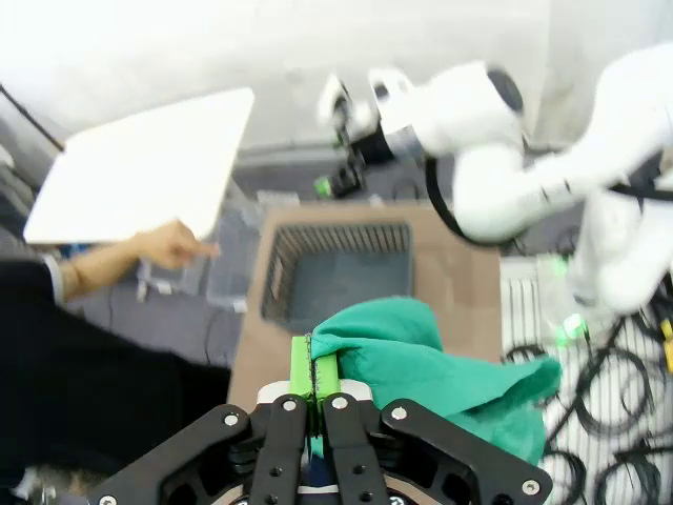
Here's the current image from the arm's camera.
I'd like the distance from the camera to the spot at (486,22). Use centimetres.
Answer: From where the picture was taken, the spot at (486,22) is about 131.4cm away.
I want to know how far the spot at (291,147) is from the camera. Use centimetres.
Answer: Measured from the camera, the spot at (291,147) is 228.5cm away.
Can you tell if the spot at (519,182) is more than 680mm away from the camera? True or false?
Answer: False
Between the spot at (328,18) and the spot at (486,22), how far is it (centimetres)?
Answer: The direct distance between the spot at (486,22) and the spot at (328,18) works out to 68.1cm.
